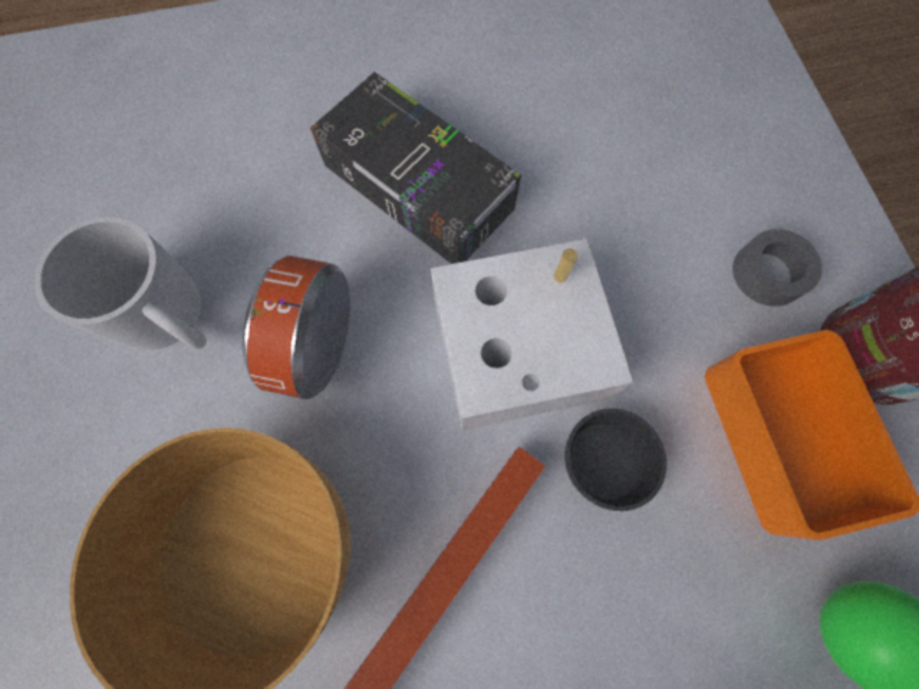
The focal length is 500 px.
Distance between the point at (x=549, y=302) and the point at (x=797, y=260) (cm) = 19.9
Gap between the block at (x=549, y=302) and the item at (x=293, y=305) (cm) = 5.5
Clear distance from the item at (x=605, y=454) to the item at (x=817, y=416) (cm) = 5.3
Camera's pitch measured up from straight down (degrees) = 17
